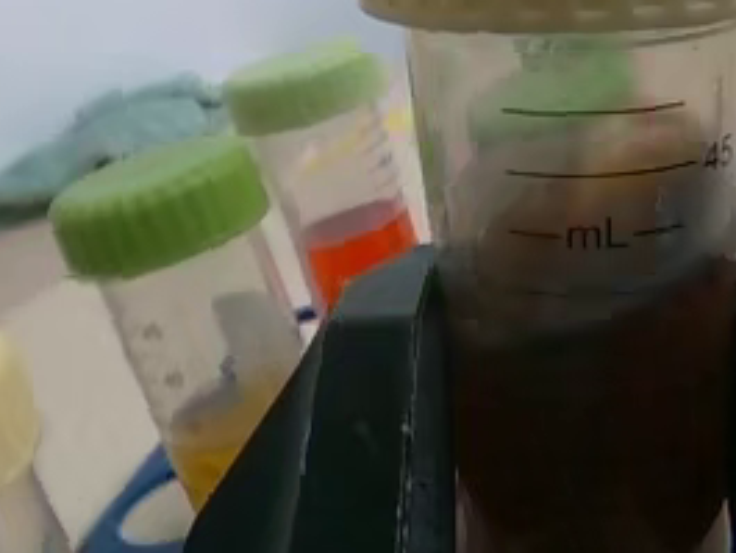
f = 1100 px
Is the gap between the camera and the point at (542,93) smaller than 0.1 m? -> yes
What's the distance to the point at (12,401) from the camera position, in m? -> approx. 0.122 m
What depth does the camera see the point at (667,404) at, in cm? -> approx. 8.2 cm
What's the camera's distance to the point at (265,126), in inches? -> approx. 9.4 in
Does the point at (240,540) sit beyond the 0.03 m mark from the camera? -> yes
